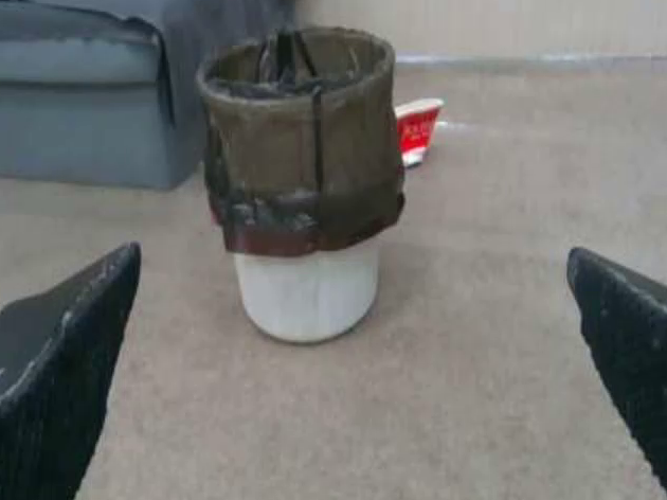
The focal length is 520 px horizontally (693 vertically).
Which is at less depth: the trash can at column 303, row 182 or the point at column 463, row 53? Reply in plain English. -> The trash can at column 303, row 182, by the look of it.
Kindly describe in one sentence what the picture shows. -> The picture shows a white bin with a dark translucent liner folded over its rim, standing on a beige floor with a red and white object behind it, a grey-blue piece of furniture at the upper left, and dark gripper fingers at both sides.
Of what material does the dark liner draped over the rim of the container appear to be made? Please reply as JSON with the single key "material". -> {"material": "plastic"}
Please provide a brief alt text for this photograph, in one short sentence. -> A lined trash can stands on a carpeted floor between two dark gripper fingers.
